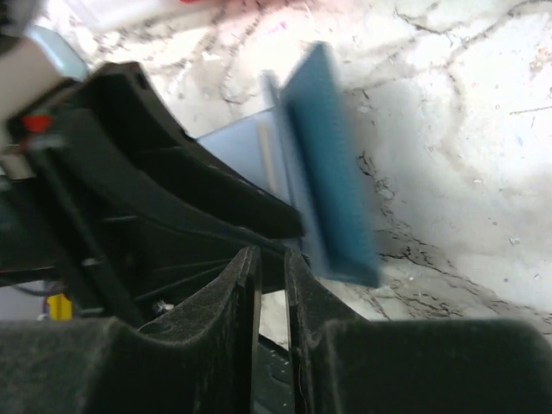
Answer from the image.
**Question:** Estimate how far from the lens point <77, 288> is.
(1) 154 mm
(2) 322 mm
**Answer:** (1) 154 mm

**Question:** Of point <266, 63> and point <434, 23>, which lies nearer to the camera?
(1) point <434, 23>
(2) point <266, 63>
**Answer:** (1) point <434, 23>

**Question:** Check whether the distance from the camera to point <5, 50> is below 200 mm.
(1) No
(2) Yes
**Answer:** (2) Yes

**Question:** I'm trying to tell which is farther from the camera, point <368, 133> or point <549, 82>.
(1) point <368, 133>
(2) point <549, 82>
**Answer:** (1) point <368, 133>

